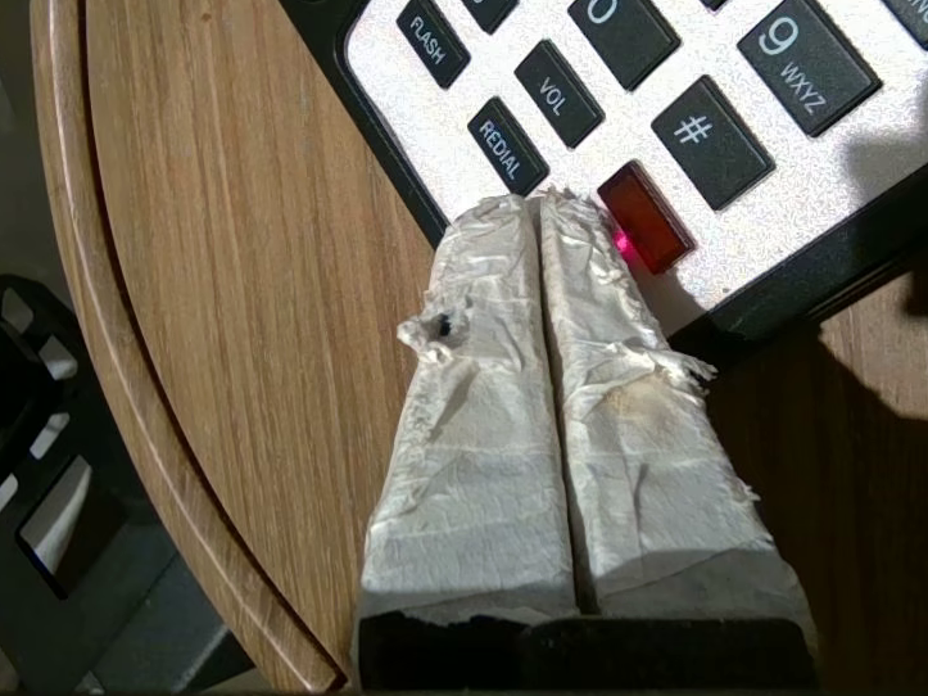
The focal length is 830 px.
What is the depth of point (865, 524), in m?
0.14
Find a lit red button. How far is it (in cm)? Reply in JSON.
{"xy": [644, 216], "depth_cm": 11.5}
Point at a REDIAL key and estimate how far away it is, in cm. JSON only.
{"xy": [507, 144], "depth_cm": 12.8}
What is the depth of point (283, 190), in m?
0.21
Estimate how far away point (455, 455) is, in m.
0.08
